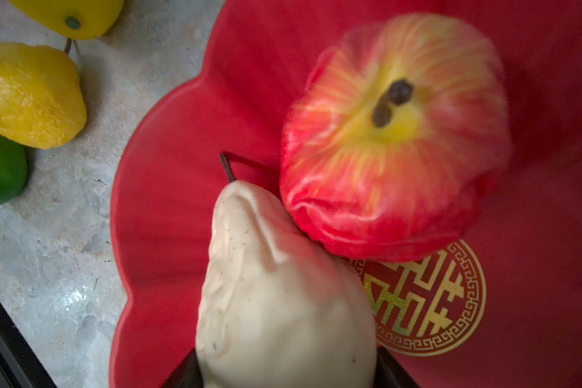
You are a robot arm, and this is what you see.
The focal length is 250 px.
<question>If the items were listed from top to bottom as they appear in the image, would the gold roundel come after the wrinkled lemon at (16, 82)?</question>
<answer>Yes</answer>
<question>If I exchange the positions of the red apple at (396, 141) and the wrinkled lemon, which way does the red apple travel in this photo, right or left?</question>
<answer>Left</answer>
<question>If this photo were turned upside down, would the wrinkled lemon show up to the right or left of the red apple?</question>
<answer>Right</answer>
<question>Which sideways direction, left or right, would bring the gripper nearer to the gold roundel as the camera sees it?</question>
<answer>Right</answer>
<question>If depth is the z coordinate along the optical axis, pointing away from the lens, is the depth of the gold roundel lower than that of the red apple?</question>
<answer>No</answer>
